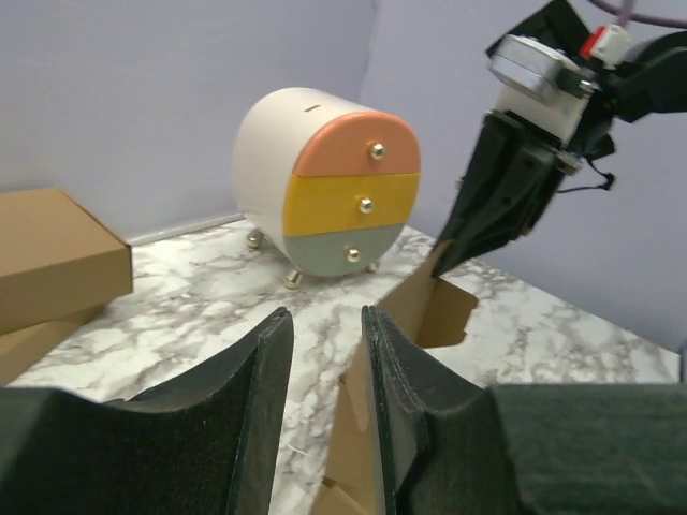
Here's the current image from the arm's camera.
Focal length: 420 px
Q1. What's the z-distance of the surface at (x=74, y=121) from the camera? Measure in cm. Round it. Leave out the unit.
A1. 52

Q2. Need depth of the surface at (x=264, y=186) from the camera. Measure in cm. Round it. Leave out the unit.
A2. 55

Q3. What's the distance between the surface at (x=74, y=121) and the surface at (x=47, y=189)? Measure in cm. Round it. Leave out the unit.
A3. 9

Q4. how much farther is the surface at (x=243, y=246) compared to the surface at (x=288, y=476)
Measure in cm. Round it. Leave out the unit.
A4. 33

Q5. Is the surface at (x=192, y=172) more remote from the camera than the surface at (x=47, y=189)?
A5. yes

